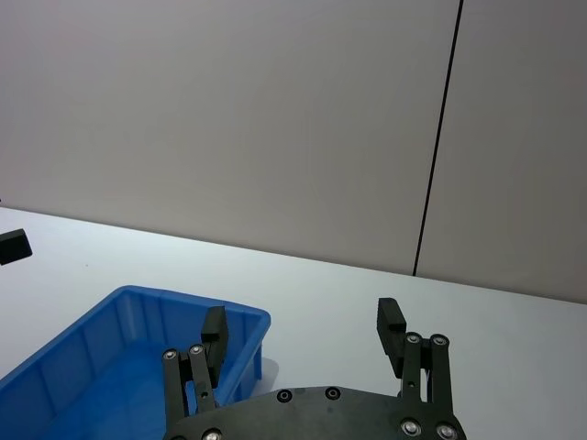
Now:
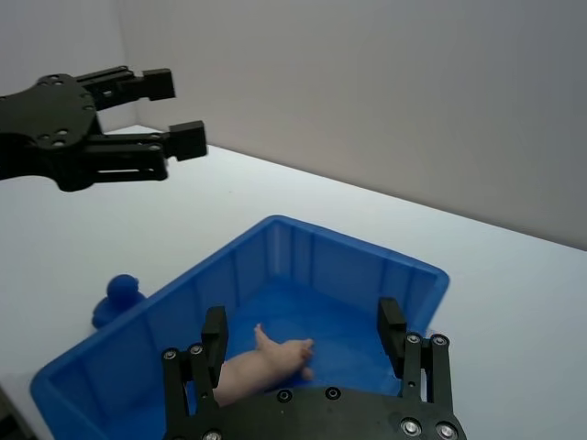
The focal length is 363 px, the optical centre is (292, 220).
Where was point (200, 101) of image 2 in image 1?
[47, 175]
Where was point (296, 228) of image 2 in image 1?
[144, 295]
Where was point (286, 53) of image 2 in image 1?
[131, 130]
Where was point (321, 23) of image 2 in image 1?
[159, 105]
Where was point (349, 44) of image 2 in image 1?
[186, 123]
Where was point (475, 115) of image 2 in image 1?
[294, 176]
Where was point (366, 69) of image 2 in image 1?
[204, 143]
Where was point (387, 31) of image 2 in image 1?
[216, 113]
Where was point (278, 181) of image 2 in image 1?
[137, 247]
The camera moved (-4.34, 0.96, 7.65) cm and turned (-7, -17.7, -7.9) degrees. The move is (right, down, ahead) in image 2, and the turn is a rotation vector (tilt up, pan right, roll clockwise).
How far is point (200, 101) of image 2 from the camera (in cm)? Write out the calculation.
Same point in image 1: (47, 175)
Lens distortion: small
Corrected for the turn = (47, 175) rotated by (7, 17.7, 7.9) degrees = (192, 116)
Parallax in y = 116 - 101 = 15 px
Pixels from centre = 116 - 220 = -104 px
Depth = (focal length · move down - pixels from centre · move ahead) / parallax = (363 · 0.96 - (-104) · 7.65) / 15 = (348.48 - (-795.6)) / 15 = 1144.08 / 15 = 76.3 cm
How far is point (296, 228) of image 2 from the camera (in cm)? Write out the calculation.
Same point in image 1: (144, 295)
Lens distortion: small
Corrected for the turn = (144, 295) rotated by (7, 17.7, 7.9) degrees = (259, 234)
Parallax in x = 259 - 296 = -37 px
Pixels from centre = 259 - 292 = -33 px
Depth = (focal length · move right - pixels from centre · move ahead) / parallax = (363 · (-4.34) - (-33) · 7.65) / (-37) = (-1575.42 - (-252.45)) / (-37) = -1322.97 / (-37) = 35.8 cm
